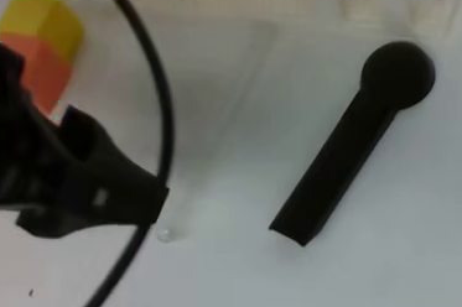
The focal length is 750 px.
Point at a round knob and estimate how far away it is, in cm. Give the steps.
Location: (398, 76)
Edge pixels: (369, 55), (430, 91)
Apparent span = sqrt((430 - 369)**2 + (91 - 55)**2) = 71 px
Actual span ~ 4.2 cm
Distance from the camera = focal length * actual span / apparent span = 750 * 4.2 / 71 = 44.4 cm
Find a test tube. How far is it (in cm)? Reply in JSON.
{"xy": [223, 133], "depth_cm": 46.4}
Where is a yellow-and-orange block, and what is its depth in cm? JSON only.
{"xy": [42, 40], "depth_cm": 46.2}
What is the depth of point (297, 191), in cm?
41.8
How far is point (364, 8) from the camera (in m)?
0.44
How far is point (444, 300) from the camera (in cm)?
39.2
